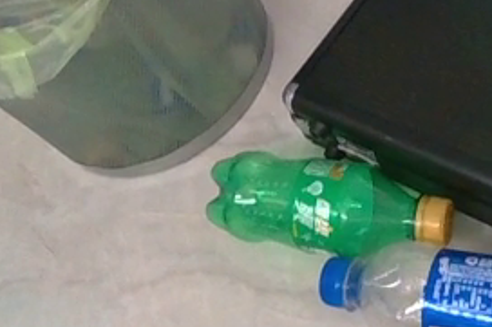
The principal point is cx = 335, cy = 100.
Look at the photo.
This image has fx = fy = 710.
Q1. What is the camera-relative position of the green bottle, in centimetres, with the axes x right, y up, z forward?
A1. (-1.6, -6.3, 43.6)

